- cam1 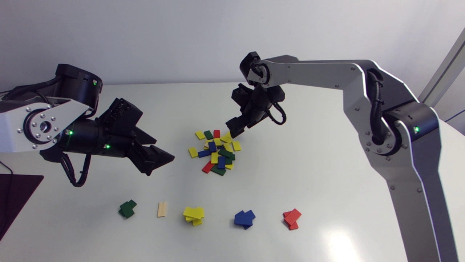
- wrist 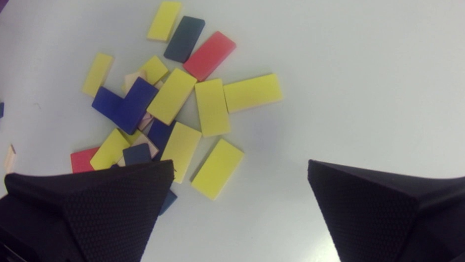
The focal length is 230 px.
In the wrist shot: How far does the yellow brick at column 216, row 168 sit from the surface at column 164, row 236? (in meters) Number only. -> 0.075
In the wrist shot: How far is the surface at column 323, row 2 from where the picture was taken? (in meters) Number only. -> 0.174
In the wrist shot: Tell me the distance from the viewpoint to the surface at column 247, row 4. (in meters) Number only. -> 0.180
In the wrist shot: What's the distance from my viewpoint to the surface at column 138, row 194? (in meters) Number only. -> 0.080
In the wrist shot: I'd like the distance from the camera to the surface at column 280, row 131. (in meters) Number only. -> 0.166
